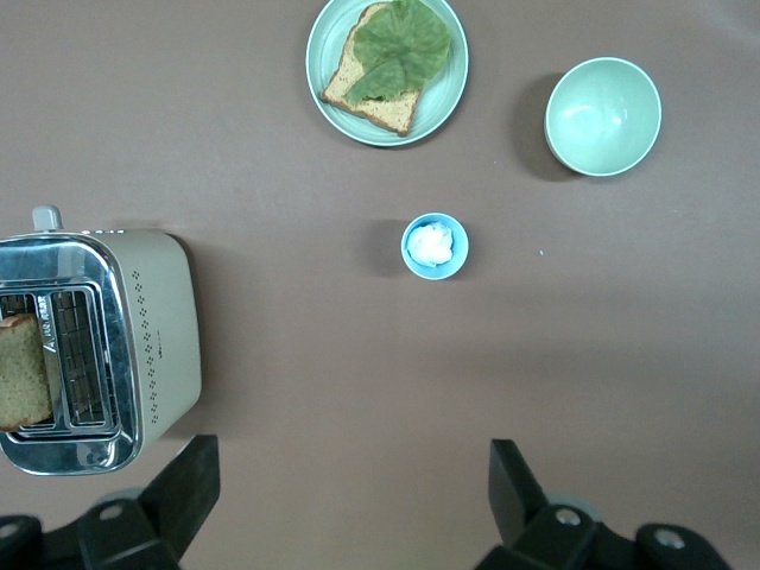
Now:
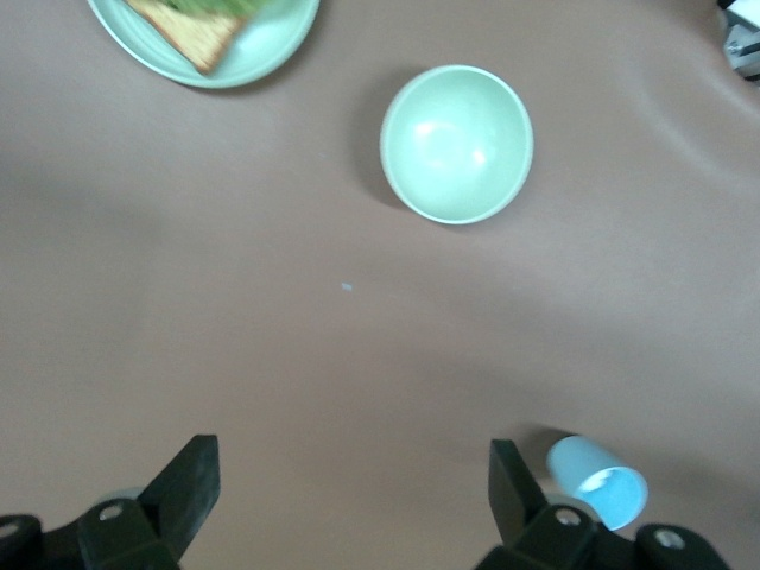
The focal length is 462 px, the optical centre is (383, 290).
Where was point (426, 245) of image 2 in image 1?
[593, 201]
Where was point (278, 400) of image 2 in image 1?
[514, 356]
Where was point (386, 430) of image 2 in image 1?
[605, 357]
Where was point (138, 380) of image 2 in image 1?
[408, 369]
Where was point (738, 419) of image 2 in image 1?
out of view
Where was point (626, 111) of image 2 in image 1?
[723, 41]
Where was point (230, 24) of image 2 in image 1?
[414, 96]
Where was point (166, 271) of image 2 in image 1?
[409, 282]
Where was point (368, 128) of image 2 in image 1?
[523, 131]
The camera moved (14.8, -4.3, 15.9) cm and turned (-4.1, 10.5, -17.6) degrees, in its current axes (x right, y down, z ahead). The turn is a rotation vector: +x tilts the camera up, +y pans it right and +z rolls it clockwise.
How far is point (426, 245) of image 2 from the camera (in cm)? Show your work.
Same point in image 1: (593, 201)
Lens distortion: small
With the camera's turn undone = (593, 201) rotated by (4.1, -10.5, 17.6) degrees = (521, 226)
Disparity in x = 521 - 426 = 95 px
Pixels from centre = 521 - 383 = 138 px
Depth = (focal length · move right - pixels from centre · move ahead) / disparity = (462 · 14.8 - 138 · 15.9) / 95 = (6837.6 - 2194.2) / 95 = 4643.4 / 95 = 48.9 cm
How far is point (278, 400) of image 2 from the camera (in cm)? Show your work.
Same point in image 1: (514, 356)
Lens distortion: small
With the camera's turn undone = (514, 356) rotated by (4.1, -10.5, 17.6) degrees = (407, 344)
Disparity in x = 407 - 278 = 129 px
Pixels from centre = 407 - 383 = 24 px
Depth = (focal length · move right - pixels from centre · move ahead) / disparity = (462 · 14.8 - 24 · 15.9) / 129 = (6837.6 - 381.6) / 129 = 6456 / 129 = 50.0 cm
